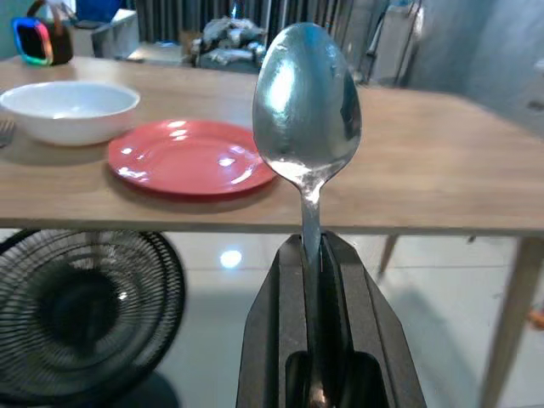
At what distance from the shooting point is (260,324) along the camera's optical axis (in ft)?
0.240

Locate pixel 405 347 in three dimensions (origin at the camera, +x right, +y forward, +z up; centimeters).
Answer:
(2.8, 7.3, -3.2)

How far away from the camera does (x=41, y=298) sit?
52.1 centimetres

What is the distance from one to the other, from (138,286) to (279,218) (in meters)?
0.354

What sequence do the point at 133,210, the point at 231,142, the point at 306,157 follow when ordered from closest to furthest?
1. the point at 306,157
2. the point at 133,210
3. the point at 231,142

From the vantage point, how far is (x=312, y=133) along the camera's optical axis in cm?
12.4

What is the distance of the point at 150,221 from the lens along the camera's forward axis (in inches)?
12.63

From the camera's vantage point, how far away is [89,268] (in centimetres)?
54.9

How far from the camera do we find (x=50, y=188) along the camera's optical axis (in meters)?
0.342

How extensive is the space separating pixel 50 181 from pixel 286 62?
326 mm

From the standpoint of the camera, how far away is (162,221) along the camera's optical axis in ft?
1.060

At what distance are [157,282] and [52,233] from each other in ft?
0.586

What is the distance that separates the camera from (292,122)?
12.5 centimetres

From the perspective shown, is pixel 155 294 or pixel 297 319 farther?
pixel 155 294

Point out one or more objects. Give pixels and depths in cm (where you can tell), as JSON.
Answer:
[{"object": "background clutter", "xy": [229, 35]}, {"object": "table", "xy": [442, 183]}, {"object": "spoon", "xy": [307, 107], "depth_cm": 12.4}, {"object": "floor fan", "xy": [81, 311]}]

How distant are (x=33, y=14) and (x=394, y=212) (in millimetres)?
810

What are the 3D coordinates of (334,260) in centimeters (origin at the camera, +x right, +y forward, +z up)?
(1.5, 8.2, -1.5)

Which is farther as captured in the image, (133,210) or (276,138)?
(133,210)
